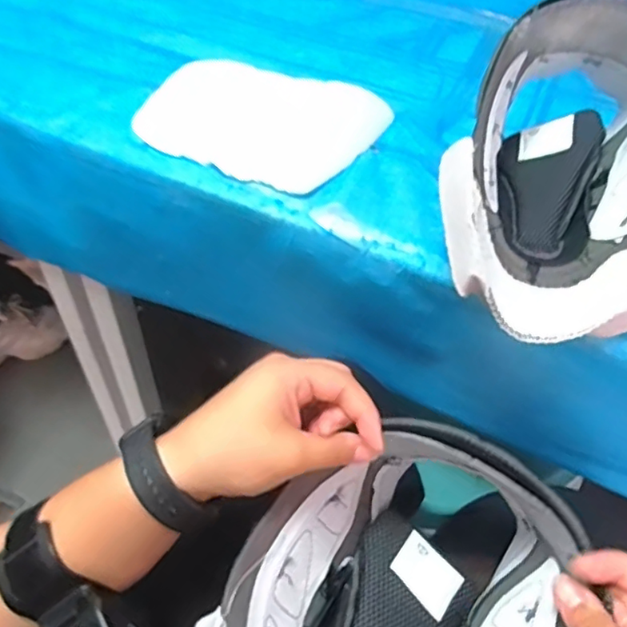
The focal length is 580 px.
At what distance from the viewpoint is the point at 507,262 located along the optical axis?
0.43 m

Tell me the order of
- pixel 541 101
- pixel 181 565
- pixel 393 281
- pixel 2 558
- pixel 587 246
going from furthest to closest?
pixel 541 101
pixel 393 281
pixel 587 246
pixel 181 565
pixel 2 558

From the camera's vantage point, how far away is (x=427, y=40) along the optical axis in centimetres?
73.7

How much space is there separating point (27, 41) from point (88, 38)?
0.222ft

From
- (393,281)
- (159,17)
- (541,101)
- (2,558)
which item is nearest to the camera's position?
(2,558)

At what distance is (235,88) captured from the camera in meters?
0.61

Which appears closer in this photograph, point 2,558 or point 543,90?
point 2,558

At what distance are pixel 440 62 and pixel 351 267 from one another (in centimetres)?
36.8

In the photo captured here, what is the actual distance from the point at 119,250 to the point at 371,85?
33.6 centimetres

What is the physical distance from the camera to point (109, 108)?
1.907 feet

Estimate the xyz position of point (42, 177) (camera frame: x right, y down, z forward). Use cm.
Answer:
(-28.6, -14.4, 61.4)

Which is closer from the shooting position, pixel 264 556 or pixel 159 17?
pixel 264 556

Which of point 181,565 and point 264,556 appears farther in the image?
point 181,565

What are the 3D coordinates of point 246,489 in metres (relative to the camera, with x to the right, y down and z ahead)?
(-0.036, 0.095, 0.314)

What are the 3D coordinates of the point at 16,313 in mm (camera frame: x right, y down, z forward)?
(-673, 1, 1315)

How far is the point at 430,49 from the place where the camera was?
28.43 inches

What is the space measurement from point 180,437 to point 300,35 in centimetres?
59.0

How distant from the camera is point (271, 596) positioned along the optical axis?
0.33 metres

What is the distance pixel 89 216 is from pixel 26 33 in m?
0.26

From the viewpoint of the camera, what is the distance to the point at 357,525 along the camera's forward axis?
1.306 feet

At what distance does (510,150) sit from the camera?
0.53 m

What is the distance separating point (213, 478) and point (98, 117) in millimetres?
415

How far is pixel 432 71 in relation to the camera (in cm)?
68.9
